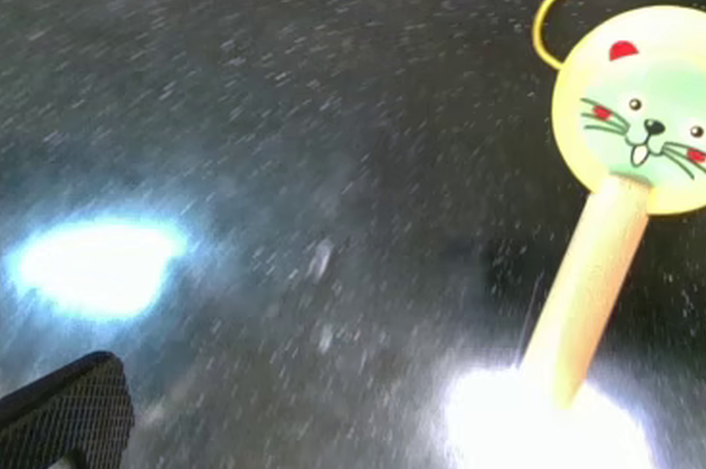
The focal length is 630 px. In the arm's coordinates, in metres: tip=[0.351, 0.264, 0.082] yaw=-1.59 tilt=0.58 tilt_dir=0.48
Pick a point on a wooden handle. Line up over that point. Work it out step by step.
Wooden handle: at (610, 229)
Spot straight below the gripper: (510, 298)
Gap right in the picture: about 0.025 m
Gap up in the picture: about 0.019 m
Picture right, in the arm's axes = (cos(yaw), sin(yaw)) = (cos(-1.59), sin(-1.59)) = (-0.019, -1.000)
Picture up, in the arm's axes = (-sin(yaw), cos(yaw)) = (1.000, -0.019)
Move = gap right * picture right + gap up * picture up = 0.025 * (-0.019, -1.000) + 0.019 * (1.000, -0.019) = (0.019, -0.025) m
Goal = tip + move = (0.351, 0.264) + (0.019, -0.025) = (0.370, 0.239) m
Length of the move = sqrt(0.019^2 + (-0.025)^2) = 0.031 m
Lined up before moving (within 0.02 m)? 0.031 >= 0.02, so no
